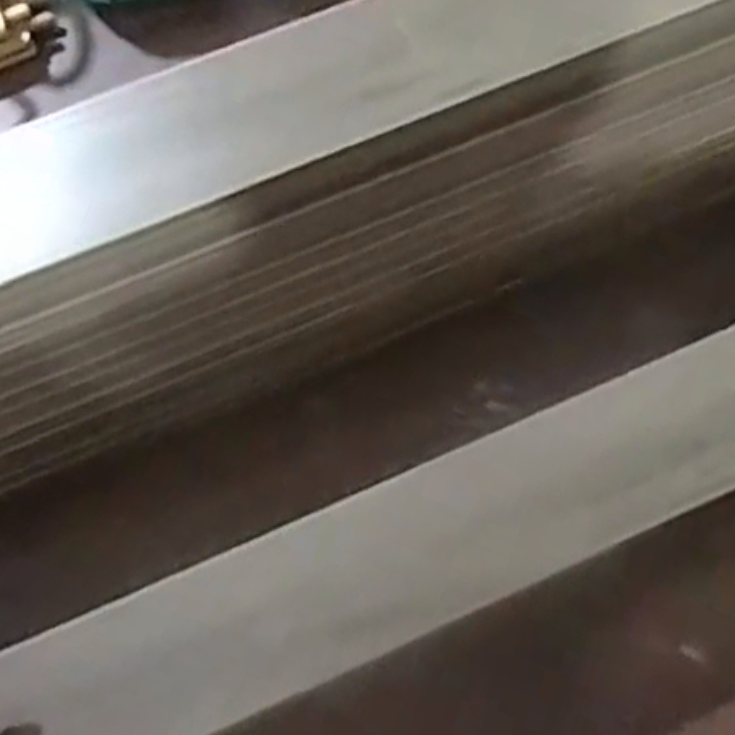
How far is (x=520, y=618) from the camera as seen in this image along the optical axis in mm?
514

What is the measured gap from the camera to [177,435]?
511mm

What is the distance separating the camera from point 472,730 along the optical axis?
1.634 feet

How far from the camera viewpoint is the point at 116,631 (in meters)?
0.406

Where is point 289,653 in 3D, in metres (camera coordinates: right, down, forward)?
(-0.029, 0.107, 0.395)

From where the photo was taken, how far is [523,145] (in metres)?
0.397

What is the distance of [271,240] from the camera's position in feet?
1.277

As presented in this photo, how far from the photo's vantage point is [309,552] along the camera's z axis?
0.406 metres

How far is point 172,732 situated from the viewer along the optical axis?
39.2cm

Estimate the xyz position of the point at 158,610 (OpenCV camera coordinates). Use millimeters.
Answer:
(-82, 93, 406)

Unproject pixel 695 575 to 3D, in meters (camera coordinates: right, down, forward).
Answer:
(0.168, 0.102, 0.497)

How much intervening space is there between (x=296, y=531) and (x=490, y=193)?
166 millimetres

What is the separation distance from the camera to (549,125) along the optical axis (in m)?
0.392
